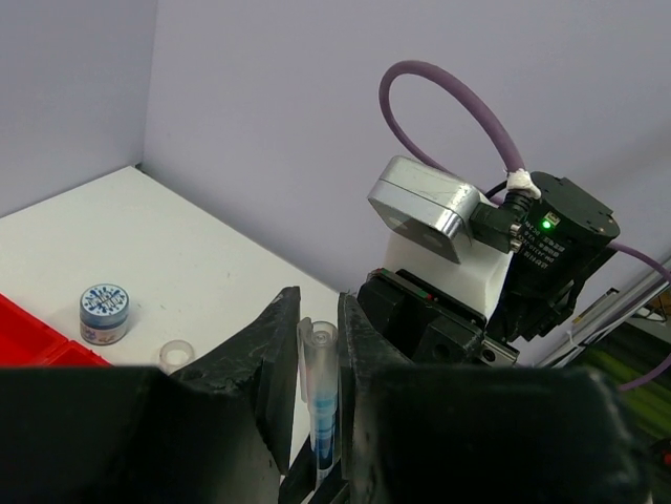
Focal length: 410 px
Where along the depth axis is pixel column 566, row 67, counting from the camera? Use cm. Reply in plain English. Seen from the camera, pixel column 566, row 67 lies at a depth of 57.9 cm.
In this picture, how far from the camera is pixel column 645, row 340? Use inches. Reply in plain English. Pixel column 645, row 340 lies at roughly 117.3 in from the camera.
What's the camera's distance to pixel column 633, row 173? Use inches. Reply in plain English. The camera sees pixel column 633, row 173 at a depth of 24.1 in.
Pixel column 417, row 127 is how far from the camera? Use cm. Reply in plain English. The estimated depth of pixel column 417, row 127 from the camera is 70.6 cm.
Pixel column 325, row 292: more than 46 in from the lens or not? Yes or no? No.
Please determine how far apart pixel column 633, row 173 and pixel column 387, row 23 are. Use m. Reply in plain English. Between pixel column 633, row 173 and pixel column 387, row 23, the distance is 0.441 m.
